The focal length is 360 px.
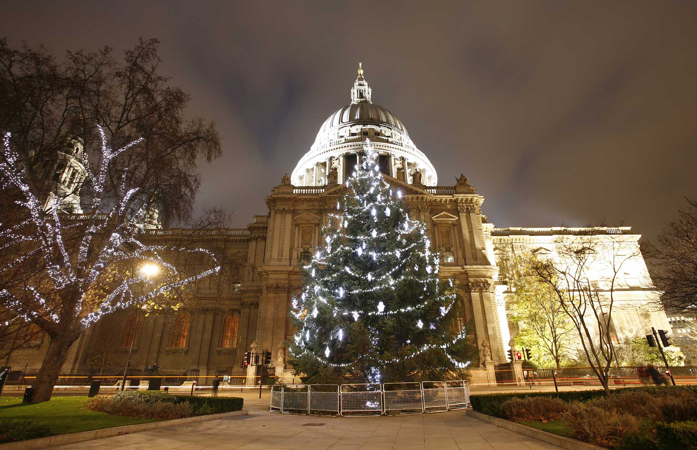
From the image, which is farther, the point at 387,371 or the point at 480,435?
the point at 387,371

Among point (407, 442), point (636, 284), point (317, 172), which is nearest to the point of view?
point (407, 442)

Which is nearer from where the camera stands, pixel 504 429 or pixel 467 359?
pixel 504 429

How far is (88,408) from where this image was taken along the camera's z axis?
12.5 metres

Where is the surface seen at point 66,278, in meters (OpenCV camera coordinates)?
(-10.82, 2.04, 13.74)

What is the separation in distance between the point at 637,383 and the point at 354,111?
186 feet

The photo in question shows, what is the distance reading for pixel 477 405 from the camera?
1295 cm

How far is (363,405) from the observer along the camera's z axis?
13.9 m

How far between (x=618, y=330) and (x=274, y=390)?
1718 inches

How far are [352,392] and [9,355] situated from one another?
39.1ft

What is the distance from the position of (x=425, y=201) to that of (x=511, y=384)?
1851 centimetres

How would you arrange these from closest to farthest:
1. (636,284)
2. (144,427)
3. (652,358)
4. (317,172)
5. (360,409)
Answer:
(144,427), (360,409), (652,358), (636,284), (317,172)

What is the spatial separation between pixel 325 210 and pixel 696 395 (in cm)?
3131

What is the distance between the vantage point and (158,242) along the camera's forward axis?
41.8m

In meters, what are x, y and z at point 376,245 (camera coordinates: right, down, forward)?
(1.38, 1.04, 17.95)

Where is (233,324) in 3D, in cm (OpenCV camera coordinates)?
(-1313, 1138, 4094)

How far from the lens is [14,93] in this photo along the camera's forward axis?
1300 centimetres

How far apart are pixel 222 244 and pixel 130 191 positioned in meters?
27.8

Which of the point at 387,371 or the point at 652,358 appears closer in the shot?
the point at 387,371

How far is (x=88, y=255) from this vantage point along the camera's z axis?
48.2 ft

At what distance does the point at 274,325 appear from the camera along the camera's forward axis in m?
31.9

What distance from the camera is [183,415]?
12070 mm

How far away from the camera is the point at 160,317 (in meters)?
39.4
